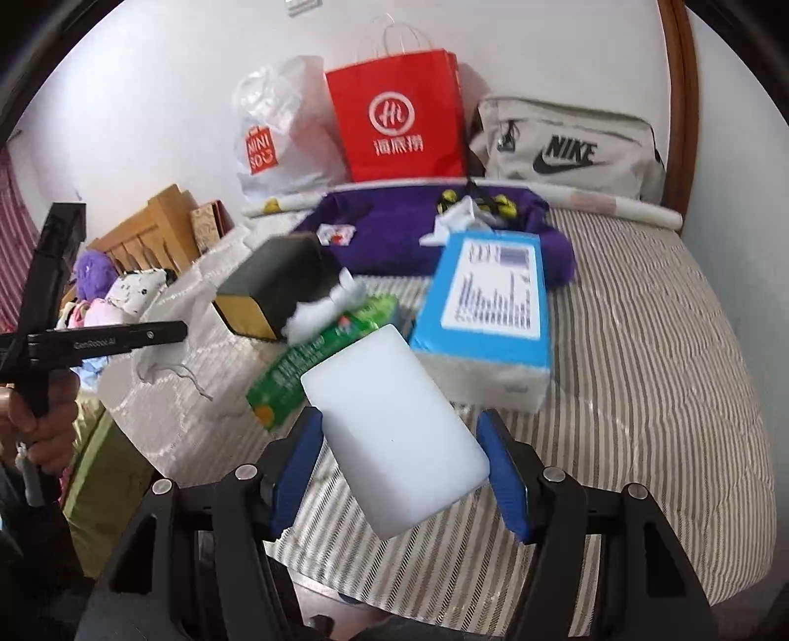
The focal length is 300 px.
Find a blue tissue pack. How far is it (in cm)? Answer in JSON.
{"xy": [481, 337], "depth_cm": 18.1}
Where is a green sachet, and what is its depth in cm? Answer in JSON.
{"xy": [275, 395], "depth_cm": 24.1}
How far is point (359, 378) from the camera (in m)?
0.121
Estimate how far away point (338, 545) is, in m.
0.158
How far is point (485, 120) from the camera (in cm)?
42.7
